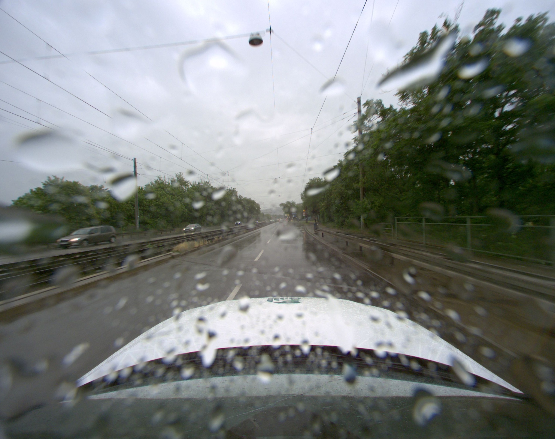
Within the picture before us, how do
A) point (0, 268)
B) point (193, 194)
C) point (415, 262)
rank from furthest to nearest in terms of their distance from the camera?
point (193, 194) > point (0, 268) > point (415, 262)

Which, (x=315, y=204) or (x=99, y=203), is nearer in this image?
(x=99, y=203)

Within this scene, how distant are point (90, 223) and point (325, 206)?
33839mm

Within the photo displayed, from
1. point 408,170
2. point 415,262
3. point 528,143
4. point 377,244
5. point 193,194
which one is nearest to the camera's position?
point 415,262

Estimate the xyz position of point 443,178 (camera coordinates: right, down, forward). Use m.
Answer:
(8.85, -2.13, 11.35)

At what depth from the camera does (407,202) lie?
12.5 meters

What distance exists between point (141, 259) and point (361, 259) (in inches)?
330

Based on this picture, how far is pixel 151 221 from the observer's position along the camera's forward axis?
119ft

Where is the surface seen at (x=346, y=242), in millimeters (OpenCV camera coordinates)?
(3528, 1311, 11278)

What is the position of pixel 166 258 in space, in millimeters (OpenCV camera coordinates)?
(-4492, 1535, 8107)

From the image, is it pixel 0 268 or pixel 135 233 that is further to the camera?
pixel 135 233

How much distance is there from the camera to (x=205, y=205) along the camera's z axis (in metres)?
68.7

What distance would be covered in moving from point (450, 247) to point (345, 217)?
14271mm

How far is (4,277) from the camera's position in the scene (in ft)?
19.2

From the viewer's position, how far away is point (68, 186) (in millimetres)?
26959

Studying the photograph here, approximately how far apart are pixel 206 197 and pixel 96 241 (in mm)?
62487

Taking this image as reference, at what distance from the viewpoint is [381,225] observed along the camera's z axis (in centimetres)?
1710

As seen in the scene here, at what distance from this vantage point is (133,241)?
50.1ft

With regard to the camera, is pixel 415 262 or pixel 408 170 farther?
pixel 408 170

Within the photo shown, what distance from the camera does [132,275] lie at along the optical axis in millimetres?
6134

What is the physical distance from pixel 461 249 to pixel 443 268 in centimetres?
675

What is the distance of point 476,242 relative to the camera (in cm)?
1099

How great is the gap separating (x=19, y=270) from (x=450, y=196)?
1859 cm
